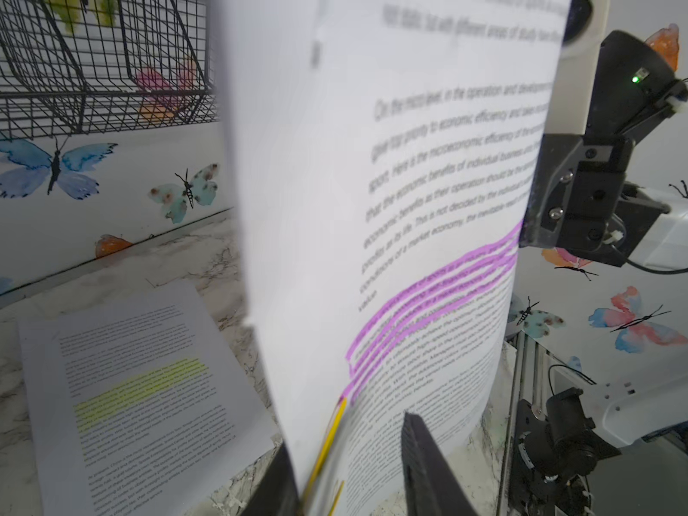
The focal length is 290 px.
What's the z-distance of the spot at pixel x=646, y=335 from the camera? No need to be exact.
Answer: I'd estimate 60 cm.
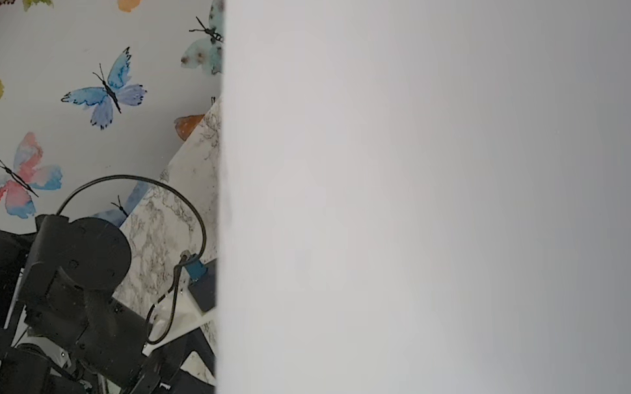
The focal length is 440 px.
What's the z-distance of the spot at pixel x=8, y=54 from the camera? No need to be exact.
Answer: I'd estimate 58 cm.
